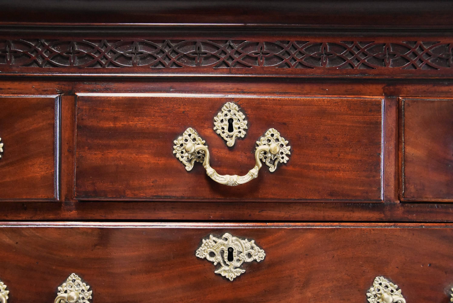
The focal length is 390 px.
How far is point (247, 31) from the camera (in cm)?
43.1
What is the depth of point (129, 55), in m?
0.433
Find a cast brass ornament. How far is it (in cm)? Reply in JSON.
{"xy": [201, 153], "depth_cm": 41.7}
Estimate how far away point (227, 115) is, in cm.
42.1
